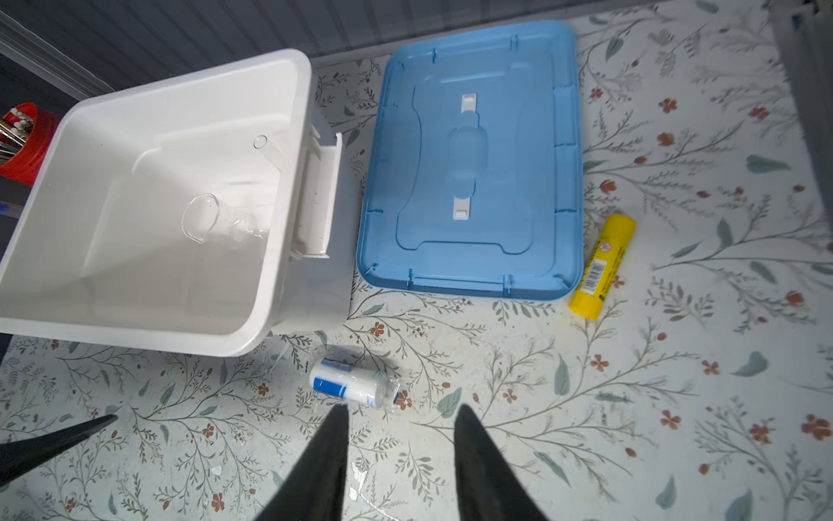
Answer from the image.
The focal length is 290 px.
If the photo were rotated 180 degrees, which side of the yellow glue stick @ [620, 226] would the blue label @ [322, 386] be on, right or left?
right
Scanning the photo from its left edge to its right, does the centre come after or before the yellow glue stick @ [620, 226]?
before
